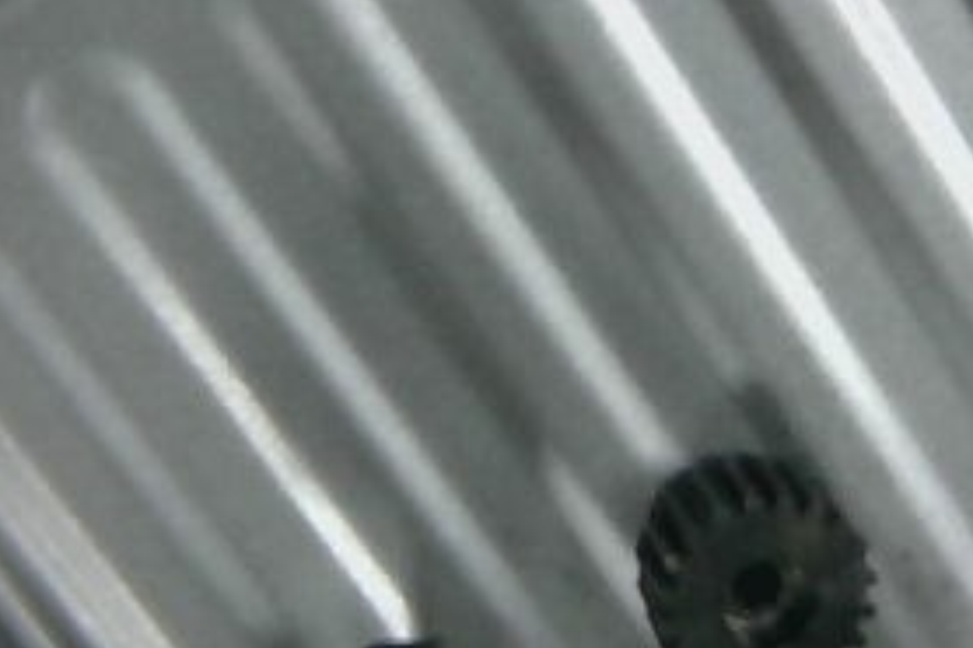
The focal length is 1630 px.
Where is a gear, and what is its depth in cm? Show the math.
Pixel: (750, 562)
Edge pixels: (642, 581), (869, 581)
Size in the image = 869 − 642 = 227 px
Real size ≈ 2.1 cm
Distance = focal length × real size / size in the image = 1630 × 2.1 / 227 = 15.1 cm
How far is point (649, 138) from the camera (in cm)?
15.5
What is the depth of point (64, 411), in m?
0.150
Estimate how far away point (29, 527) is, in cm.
15.1
